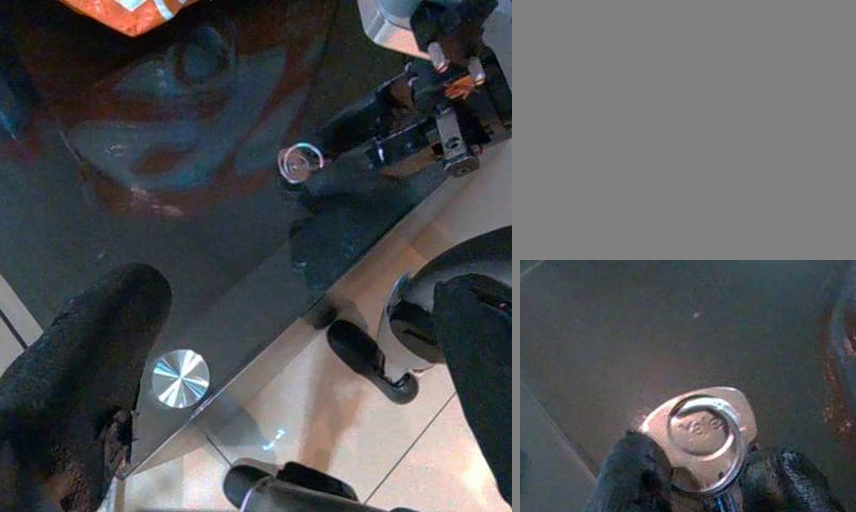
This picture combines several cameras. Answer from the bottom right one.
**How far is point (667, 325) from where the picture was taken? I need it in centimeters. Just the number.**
15.3

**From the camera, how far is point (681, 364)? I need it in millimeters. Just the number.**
144

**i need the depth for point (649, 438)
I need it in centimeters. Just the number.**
9.6

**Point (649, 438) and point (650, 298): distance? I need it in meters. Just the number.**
0.077

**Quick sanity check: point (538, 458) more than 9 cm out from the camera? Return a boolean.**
True

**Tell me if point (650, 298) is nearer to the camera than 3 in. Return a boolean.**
False

